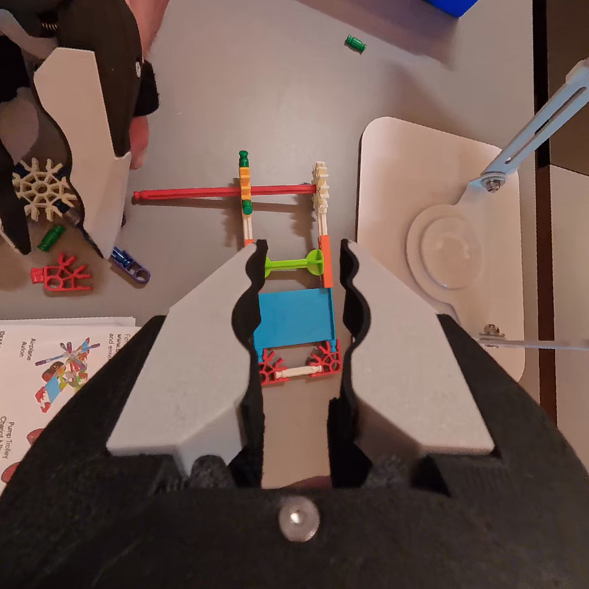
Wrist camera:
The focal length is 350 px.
How far away from the viewer does point (x=281, y=141) sit? Roughly is fine. Spell it out.

Twenty-seven centimetres

Where along the depth axis is point (x=457, y=341), counting from the camera? Roughly is fine. Spell it out.

Eight centimetres

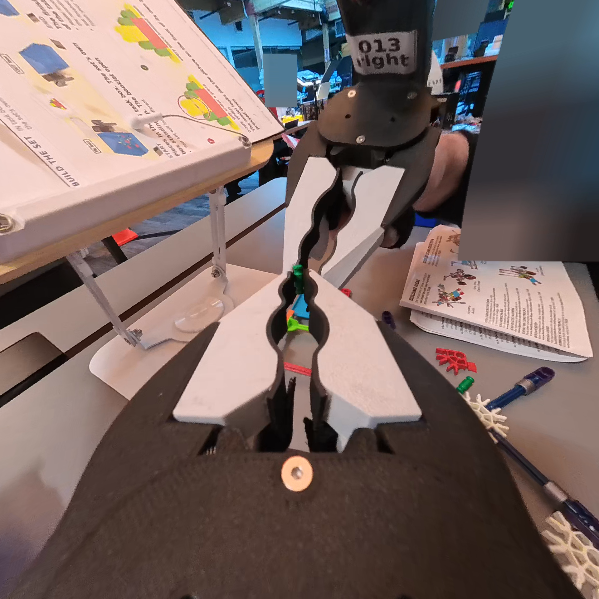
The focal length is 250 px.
How far away from the viewer does point (x=135, y=428) sit? Roughly is fine. Spell it out.

Six centimetres

Where along the depth axis is point (x=507, y=347), counting from the camera? Roughly is fine. Spell it out.

Twenty-three centimetres

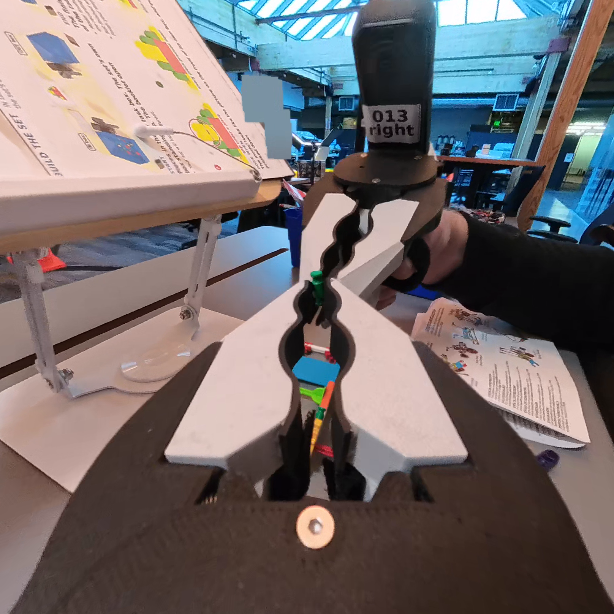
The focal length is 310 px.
How far away from the viewer does point (x=309, y=182) sit? Roughly is fine. Spell it out.

Three hundred seven centimetres

Where along the depth axis is point (x=17, y=530), counting from the camera? Roughly is fine. Spell it out.

Eighteen centimetres

